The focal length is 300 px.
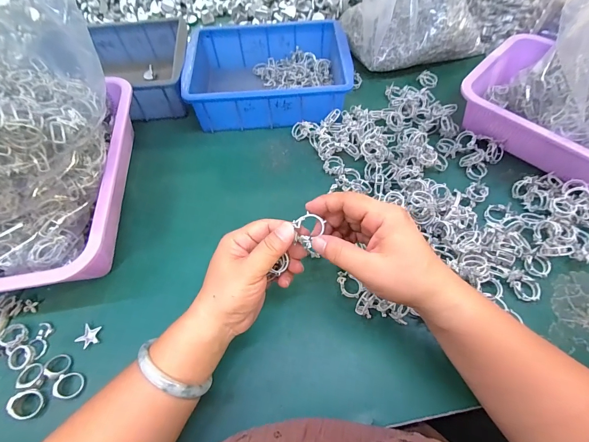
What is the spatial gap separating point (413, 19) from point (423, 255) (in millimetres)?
430

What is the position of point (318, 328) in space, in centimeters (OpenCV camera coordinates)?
(2.6, 11.6, 32.7)

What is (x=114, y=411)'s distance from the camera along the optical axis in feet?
0.758

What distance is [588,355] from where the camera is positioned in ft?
0.991

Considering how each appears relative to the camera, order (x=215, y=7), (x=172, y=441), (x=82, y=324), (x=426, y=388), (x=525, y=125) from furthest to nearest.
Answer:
(x=215, y=7) → (x=525, y=125) → (x=82, y=324) → (x=426, y=388) → (x=172, y=441)

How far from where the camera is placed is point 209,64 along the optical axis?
0.525 m

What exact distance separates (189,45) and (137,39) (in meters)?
0.136

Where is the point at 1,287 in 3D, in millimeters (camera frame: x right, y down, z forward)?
(-265, 61, 272)

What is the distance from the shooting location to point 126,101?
15.79 inches

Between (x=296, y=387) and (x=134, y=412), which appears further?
(x=296, y=387)

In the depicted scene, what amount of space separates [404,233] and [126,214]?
35.9 cm

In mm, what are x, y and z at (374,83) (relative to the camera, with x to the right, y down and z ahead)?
(139, -239, 522)

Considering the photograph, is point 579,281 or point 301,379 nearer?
point 301,379

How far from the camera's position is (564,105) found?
14.11 inches

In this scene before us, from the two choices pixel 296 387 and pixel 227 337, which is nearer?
pixel 227 337

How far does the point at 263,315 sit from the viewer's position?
1.087ft

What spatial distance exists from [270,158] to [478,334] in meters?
0.338

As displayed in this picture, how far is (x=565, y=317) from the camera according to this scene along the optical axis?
320 mm

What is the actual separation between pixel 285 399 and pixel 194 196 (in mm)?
271

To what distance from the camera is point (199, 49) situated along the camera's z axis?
481 mm

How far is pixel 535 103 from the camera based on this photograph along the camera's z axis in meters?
0.393

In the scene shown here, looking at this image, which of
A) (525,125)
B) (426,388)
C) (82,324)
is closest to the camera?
(426,388)
